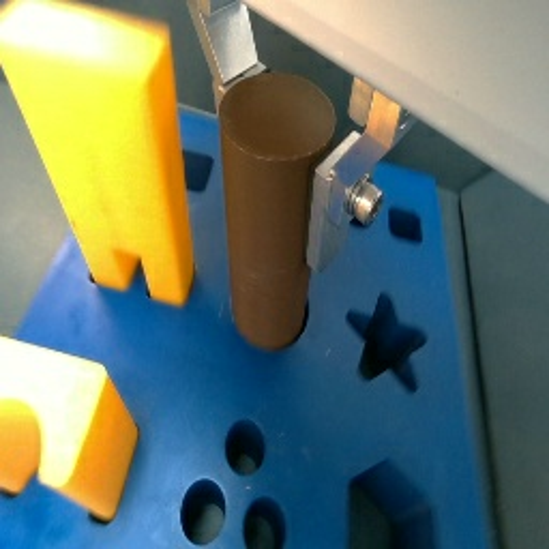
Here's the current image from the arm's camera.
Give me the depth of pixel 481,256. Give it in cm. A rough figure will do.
The camera is 27 cm from pixel 481,256.
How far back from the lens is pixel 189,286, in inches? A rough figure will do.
7 in.
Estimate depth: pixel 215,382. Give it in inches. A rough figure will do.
Maybe 6 in.
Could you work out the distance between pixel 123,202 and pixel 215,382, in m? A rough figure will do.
Around 0.08 m, point to point.
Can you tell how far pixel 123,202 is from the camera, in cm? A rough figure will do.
Depth: 14 cm.
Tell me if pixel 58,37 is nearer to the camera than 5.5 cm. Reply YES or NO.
NO
